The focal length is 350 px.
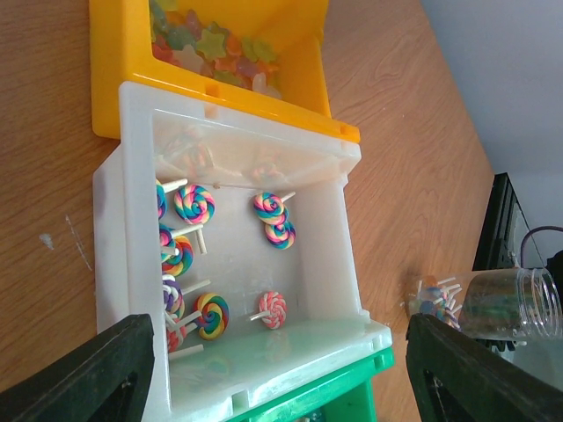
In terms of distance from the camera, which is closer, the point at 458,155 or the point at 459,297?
the point at 459,297

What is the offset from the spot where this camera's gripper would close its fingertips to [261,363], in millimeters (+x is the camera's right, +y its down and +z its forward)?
(-8, 31, 53)

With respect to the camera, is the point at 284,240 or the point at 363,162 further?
the point at 363,162

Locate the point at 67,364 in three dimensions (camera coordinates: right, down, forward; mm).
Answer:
(-40, 29, 64)

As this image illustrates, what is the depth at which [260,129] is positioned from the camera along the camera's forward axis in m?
0.159

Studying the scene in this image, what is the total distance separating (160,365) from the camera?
0.106 metres

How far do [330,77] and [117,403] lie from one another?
13.45 inches

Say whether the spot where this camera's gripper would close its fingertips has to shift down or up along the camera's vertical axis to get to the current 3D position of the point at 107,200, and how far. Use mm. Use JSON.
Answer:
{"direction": "up", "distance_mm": 40}

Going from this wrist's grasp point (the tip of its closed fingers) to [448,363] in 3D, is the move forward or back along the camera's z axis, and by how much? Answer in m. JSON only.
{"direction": "back", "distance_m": 0.022}

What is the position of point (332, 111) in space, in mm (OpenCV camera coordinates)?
(55, -102, 344)

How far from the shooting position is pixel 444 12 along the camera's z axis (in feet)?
2.109

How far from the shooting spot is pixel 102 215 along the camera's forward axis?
16.1 centimetres

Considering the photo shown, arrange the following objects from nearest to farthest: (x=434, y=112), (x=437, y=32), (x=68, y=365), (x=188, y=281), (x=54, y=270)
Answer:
(x=68, y=365) → (x=54, y=270) → (x=188, y=281) → (x=434, y=112) → (x=437, y=32)

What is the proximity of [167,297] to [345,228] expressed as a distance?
0.427 feet

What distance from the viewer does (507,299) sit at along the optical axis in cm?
29.7

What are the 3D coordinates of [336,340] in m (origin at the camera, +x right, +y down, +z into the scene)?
(0.029, 0.065, 0.173)

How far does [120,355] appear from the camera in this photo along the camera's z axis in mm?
76

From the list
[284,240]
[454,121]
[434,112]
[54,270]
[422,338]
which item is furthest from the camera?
[454,121]

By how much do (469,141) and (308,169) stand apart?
0.535m

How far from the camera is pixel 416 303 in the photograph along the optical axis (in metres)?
0.355

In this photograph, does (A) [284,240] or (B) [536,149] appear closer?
(A) [284,240]

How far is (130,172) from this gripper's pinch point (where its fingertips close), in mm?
71

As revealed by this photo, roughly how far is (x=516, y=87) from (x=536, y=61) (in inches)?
2.00

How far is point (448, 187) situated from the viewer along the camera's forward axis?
1.677 ft

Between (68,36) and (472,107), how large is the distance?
74.3 cm

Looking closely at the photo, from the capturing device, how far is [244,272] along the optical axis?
22.7 cm

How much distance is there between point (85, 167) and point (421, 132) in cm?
44.2
